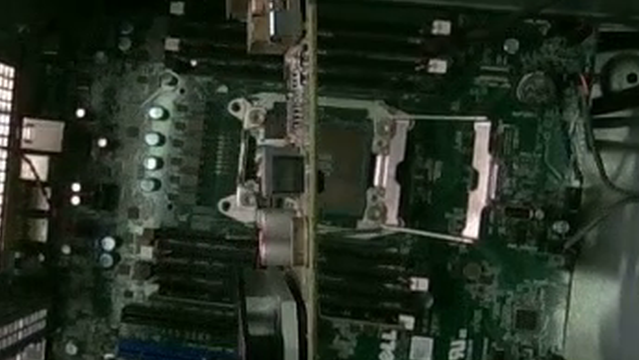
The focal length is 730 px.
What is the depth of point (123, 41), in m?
0.42
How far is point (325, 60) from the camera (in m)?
0.41
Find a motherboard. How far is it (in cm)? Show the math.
Position in the image: (445, 218)
Opposite edges: (38, 213), (567, 240)
Apparent span = √((567 - 38)² + (240 - 213)²) = 530 px
True span ≈ 29.1 cm
Depth = focal length × true span / apparent span = 730 × 29.1 / 530 = 40.1 cm
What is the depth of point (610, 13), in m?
0.36
